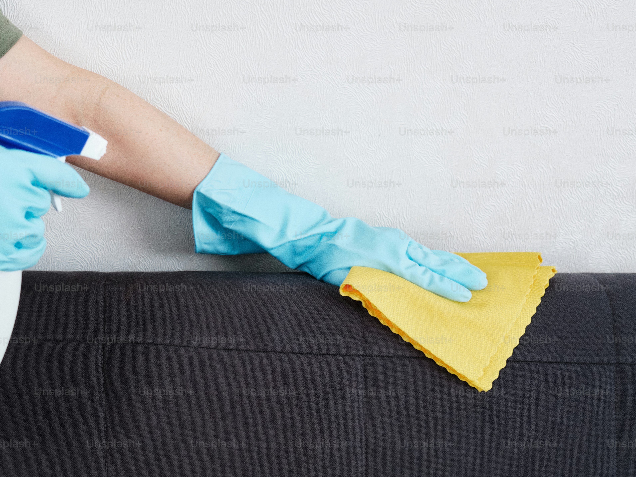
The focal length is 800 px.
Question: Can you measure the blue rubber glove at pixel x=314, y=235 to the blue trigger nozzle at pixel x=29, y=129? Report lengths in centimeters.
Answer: approximately 28.7cm

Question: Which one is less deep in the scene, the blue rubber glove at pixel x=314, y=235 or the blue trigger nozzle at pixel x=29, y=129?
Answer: the blue trigger nozzle

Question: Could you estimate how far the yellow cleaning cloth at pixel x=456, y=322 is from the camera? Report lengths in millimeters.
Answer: approximately 657mm

